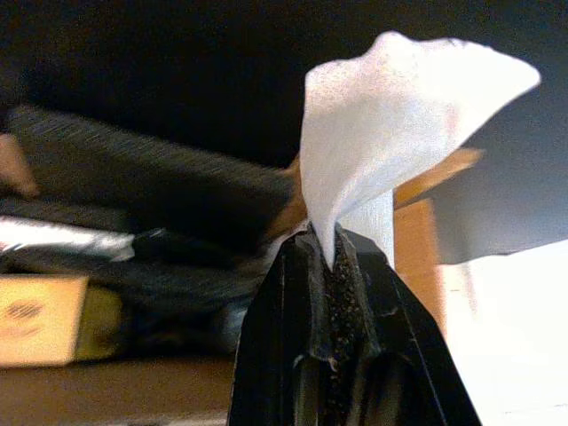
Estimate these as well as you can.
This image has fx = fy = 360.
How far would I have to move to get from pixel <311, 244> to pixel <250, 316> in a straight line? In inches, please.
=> 0.8 inches
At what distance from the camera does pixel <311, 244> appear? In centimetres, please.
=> 7.8 centimetres
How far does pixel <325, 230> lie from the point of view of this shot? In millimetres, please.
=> 79 millimetres
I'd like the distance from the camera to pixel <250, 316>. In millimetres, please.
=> 64 millimetres
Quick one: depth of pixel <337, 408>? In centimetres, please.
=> 6.1 centimetres
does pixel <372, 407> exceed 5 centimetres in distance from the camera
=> yes
